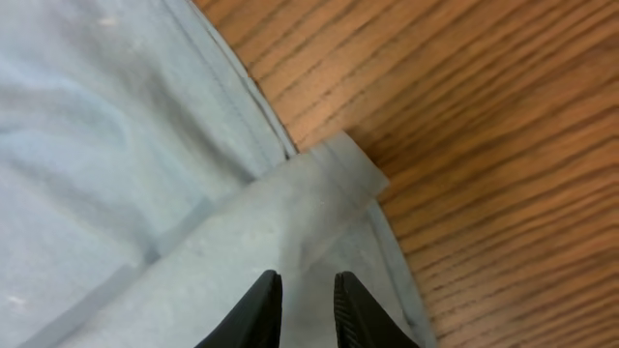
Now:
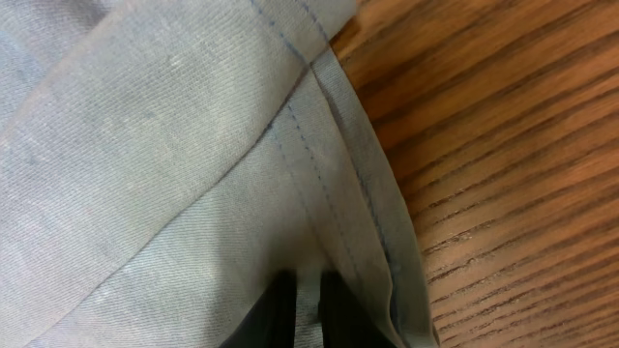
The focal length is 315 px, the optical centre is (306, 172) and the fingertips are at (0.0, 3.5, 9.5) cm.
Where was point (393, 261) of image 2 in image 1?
[411, 324]
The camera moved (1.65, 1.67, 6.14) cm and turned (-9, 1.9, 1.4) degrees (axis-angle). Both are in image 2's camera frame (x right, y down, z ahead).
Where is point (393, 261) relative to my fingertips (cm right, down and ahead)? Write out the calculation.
In image 1: (411, 324)
Lens distortion: small
With the camera's turn undone = (411, 324) rotated by (9, -1.9, -1.4) degrees = (397, 263)
Shift in x = 397 - 393 = 4 px, too small to triangulate
Depth by eye ~ 8.9 cm
Right of the camera = (x - centre x) * depth / focal length = (393 - 306) * 8.9 / 315 = 2.5 cm
Down from the camera = (y - centre y) * depth / focal length = (261 - 172) * 8.9 / 315 = 2.5 cm
Offset = (right, down, depth) - fingertips = (2.5, 2.5, 8.9) - (0.0, 3.5, 9.5) = (2.5, -1.0, -0.6) cm
If I closed now, would that point be between the fingertips? maybe
